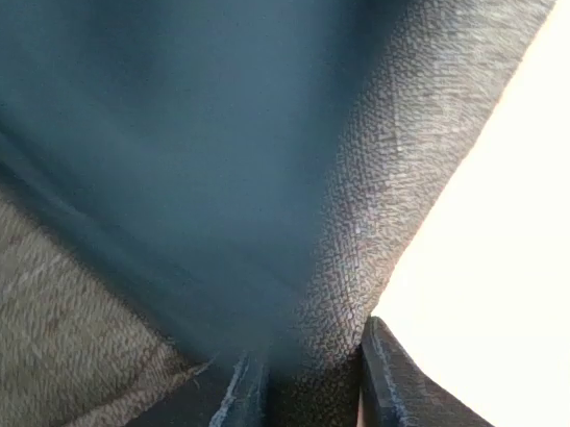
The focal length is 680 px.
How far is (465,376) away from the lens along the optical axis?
182mm

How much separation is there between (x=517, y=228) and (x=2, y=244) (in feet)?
0.446

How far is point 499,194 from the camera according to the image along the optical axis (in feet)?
0.629

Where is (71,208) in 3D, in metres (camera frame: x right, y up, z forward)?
(-0.044, 0.001, 0.144)

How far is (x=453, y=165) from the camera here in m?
0.156

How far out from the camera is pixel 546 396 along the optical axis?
0.193 metres

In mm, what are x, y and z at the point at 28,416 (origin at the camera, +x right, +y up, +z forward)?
(-52, -41, 138)

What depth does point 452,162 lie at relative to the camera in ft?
0.505

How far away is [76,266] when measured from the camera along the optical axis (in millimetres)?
144

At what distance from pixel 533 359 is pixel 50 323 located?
133 millimetres

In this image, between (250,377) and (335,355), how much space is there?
0.029 metres

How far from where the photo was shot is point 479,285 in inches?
7.34

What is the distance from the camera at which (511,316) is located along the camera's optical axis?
0.190 m

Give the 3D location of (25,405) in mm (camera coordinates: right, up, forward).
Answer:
(-53, -39, 137)

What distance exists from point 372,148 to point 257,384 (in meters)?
0.056

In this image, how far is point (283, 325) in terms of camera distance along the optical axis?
0.440ft

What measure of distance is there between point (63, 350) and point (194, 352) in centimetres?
2.7
